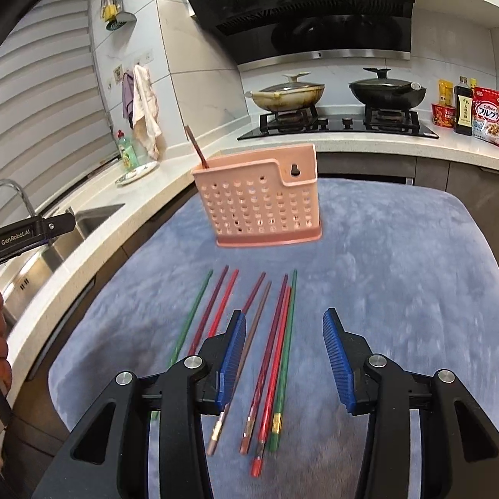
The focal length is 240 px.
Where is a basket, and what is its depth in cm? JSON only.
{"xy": [259, 198], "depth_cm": 33.9}
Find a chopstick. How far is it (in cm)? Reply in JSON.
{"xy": [244, 446], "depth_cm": 17.0}
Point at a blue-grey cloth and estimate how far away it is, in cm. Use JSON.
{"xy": [404, 265], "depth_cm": 31.6}
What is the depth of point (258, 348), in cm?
25.8
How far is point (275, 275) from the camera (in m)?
0.341
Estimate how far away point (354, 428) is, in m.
0.175
